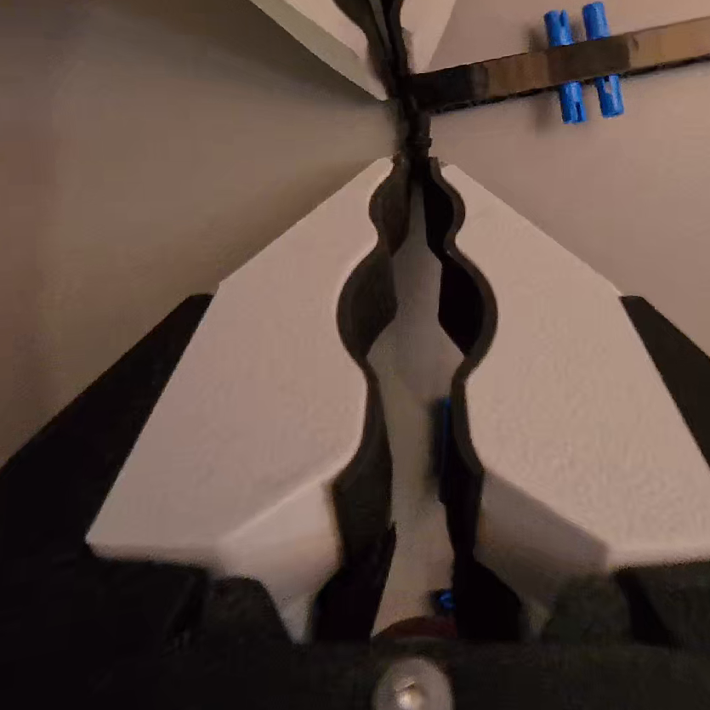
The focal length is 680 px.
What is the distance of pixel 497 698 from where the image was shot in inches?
2.15

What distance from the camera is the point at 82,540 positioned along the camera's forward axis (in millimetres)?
71

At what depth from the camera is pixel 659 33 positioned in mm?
132

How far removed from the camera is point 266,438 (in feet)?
0.256

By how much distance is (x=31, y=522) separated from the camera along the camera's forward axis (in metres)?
0.073

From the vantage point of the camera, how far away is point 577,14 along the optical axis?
0.136 metres

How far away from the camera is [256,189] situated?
15.4 centimetres
